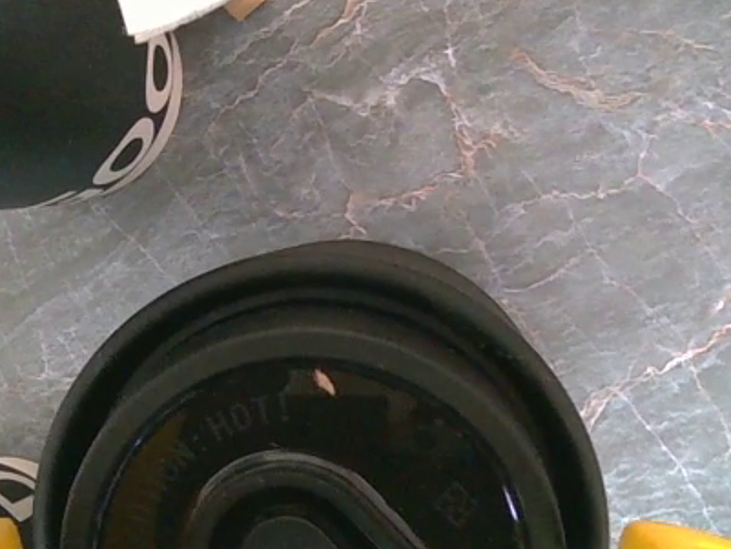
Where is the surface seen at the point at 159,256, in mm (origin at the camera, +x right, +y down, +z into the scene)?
(-54, -5, 185)

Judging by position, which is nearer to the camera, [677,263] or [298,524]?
[298,524]

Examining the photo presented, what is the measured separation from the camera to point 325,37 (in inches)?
7.01

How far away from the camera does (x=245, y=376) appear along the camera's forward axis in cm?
9.8

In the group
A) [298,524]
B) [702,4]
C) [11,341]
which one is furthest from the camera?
[11,341]

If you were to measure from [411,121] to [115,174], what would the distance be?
0.072m

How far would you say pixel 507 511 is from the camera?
0.327 feet

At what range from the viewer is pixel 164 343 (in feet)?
0.363

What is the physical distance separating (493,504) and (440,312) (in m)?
0.029

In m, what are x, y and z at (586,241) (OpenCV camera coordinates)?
(0.052, -0.008, 0.173)

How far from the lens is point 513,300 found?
175 millimetres

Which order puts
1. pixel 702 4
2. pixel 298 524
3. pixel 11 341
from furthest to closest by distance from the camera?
pixel 11 341 → pixel 702 4 → pixel 298 524

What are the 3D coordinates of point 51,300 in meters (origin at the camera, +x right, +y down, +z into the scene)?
(-0.086, 0.007, 0.189)

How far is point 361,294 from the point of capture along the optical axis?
11.1 centimetres

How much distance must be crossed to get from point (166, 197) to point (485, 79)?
86 mm

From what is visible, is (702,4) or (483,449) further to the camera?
(702,4)

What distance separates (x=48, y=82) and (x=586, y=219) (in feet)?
0.396

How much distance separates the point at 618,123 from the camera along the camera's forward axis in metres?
0.171

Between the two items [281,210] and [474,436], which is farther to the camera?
[281,210]

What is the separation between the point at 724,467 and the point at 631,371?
31 mm

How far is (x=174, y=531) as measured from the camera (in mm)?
97

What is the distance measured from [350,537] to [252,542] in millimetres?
13

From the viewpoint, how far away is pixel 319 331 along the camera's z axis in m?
0.101
